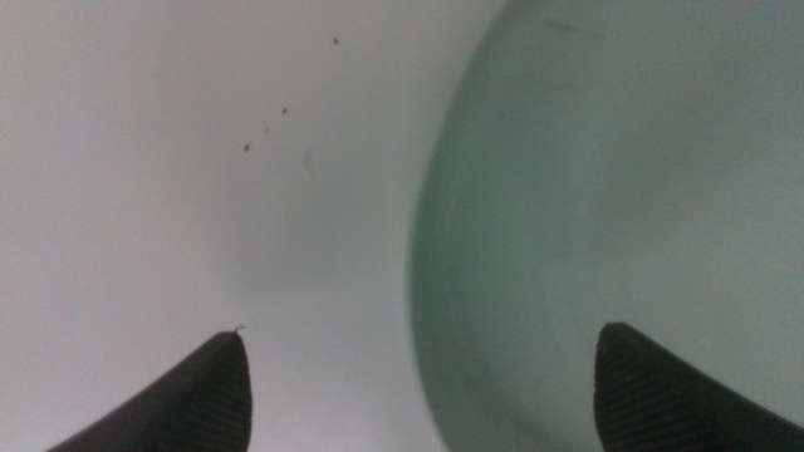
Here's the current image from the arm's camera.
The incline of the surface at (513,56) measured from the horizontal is 1°.
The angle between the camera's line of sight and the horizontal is 71°.
